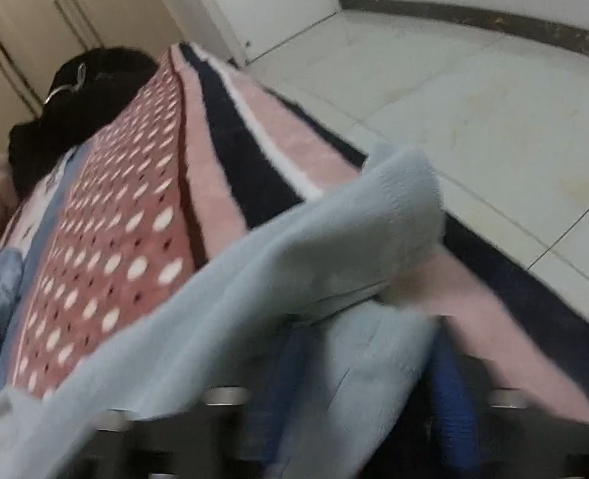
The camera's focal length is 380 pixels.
Which is nearer to us in this shot, the dotted blanket at (125, 229) or the spot at pixel (357, 270)? -> spot at pixel (357, 270)
How far does the camera sit from the spot at pixel (565, 406)? In centimeters, please. Number only. -> 8.4
What's the distance from my viewpoint to the spot at pixel (423, 81)? In centimeters, please. Number only. -> 125.7
Give me the range from the camera to the spot at pixel (366, 478). In centimeters, please. Number only. -> 9.3
What's the depth of the spot at pixel (251, 468) in this frame? In centimeters, please. Number only. -> 6.5
What's nearer the camera in this picture, the spot at pixel (139, 244) or the spot at pixel (567, 99)? -> spot at pixel (139, 244)
